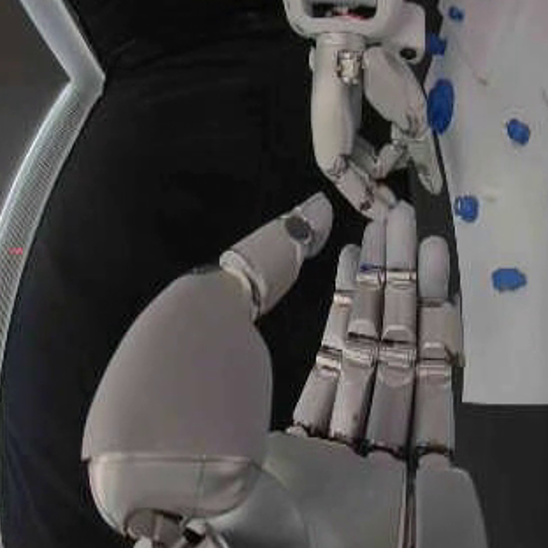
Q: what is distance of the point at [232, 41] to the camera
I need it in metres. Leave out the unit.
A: 1.236
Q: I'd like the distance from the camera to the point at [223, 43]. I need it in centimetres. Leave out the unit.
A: 124.4
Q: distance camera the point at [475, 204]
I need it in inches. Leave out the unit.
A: 7.1
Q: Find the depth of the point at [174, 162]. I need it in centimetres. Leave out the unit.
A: 98.5
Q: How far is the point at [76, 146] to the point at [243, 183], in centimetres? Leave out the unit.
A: 133.9
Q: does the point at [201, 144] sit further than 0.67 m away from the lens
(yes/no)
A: Yes
